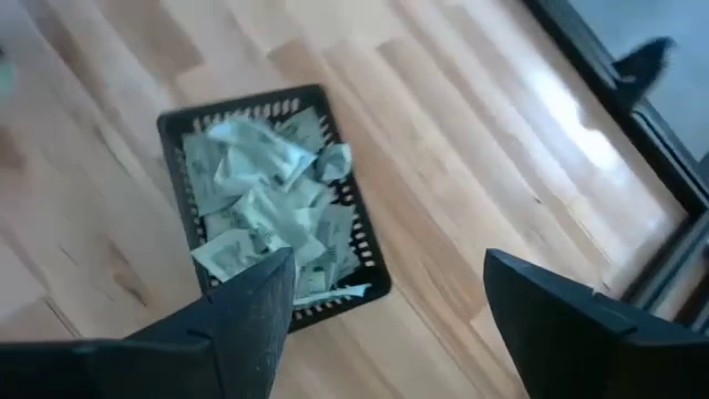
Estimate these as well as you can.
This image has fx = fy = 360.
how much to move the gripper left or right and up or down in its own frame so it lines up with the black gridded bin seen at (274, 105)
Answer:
left by 72 mm / up by 29 mm
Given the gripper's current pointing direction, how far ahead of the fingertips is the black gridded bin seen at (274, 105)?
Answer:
164 mm
